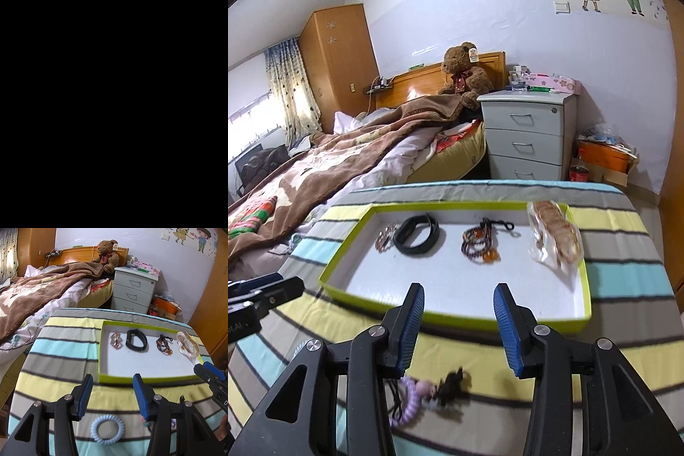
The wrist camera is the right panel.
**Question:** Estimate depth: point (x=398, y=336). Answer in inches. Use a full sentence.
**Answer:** The camera is separated from point (x=398, y=336) by 2.9 inches.

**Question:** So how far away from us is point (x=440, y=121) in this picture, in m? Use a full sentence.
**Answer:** The camera sees point (x=440, y=121) at a depth of 0.931 metres.

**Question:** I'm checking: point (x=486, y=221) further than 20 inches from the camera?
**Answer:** no

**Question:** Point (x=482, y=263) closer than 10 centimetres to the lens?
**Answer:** no

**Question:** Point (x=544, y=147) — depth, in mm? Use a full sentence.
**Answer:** In camera coordinates, point (x=544, y=147) has a depth of 843 millimetres.

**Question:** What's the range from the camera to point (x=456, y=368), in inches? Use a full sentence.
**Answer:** The camera sees point (x=456, y=368) at a depth of 6.0 inches.

